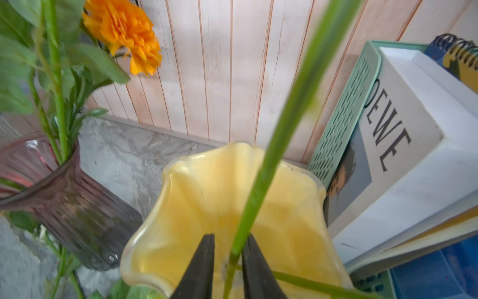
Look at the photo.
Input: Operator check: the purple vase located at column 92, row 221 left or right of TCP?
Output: left
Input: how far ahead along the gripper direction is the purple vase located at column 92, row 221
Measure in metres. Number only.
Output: 0.09
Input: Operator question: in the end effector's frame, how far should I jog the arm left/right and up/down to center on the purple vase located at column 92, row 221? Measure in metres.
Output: left by 0.18; down by 0.09
